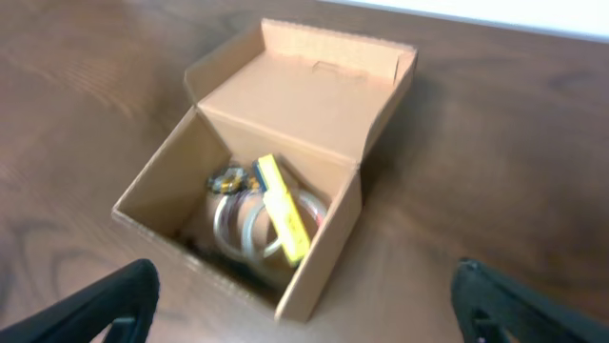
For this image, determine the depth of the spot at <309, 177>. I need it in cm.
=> Roughly 32.8 centimeters from the viewpoint.
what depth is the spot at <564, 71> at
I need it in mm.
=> Roughly 374 millimeters.
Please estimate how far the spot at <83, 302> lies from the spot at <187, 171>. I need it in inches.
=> About 11.3 inches, straight-line.
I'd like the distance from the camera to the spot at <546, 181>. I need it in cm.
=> I'd say 31.6 centimeters.
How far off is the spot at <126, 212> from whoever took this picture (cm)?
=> Close to 29.5 centimeters.
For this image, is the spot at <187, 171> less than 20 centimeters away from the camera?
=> No
